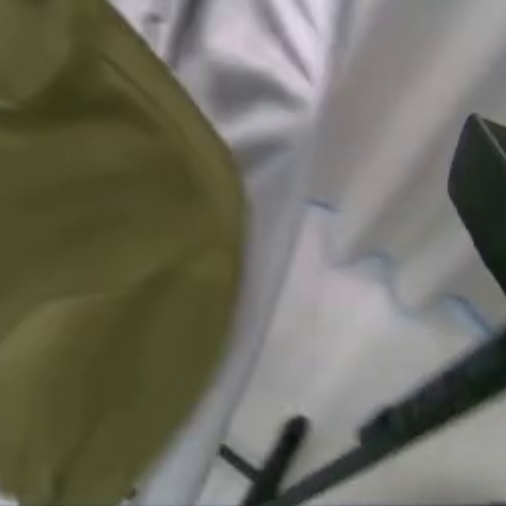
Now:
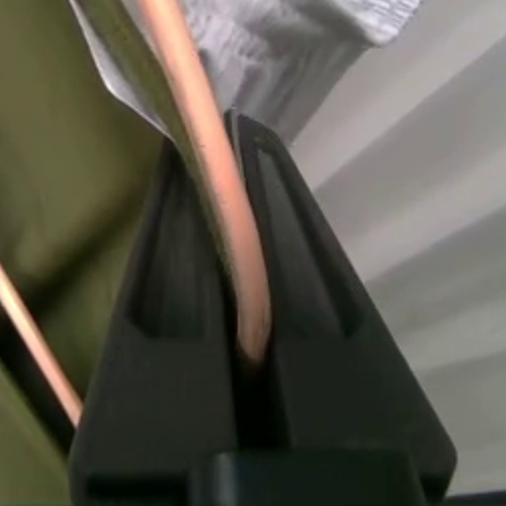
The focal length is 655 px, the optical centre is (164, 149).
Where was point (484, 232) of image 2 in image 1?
[500, 68]
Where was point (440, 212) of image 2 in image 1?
[450, 68]
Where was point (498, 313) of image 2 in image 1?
out of view
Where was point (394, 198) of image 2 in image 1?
[401, 75]
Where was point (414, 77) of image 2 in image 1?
out of view
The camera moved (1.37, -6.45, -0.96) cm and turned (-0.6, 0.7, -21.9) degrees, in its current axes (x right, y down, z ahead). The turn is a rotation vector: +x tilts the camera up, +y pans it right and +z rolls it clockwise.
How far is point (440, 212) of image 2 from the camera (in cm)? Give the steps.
Match in image 1: (450, 68)
Lens distortion: small
With the camera's turn undone = (450, 68) rotated by (0.6, -0.7, 21.9) degrees = (452, 172)
Disparity in y = 172 − 212 = -40 px
Pixels from centre = 172 − 149 = 23 px
Depth = (focal length × move down − pixels from centre × move ahead) / disparity = (655 × (-6.45) − 23 × (-0.96)) / (-40) = (-4224.75 − (-22.08)) / (-40) = -4202.67 / (-40) = 105.1 cm
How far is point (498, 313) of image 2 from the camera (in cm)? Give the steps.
Match in image 1: out of view, so can't triangulate
Estimated depth ≈ 100.3 cm
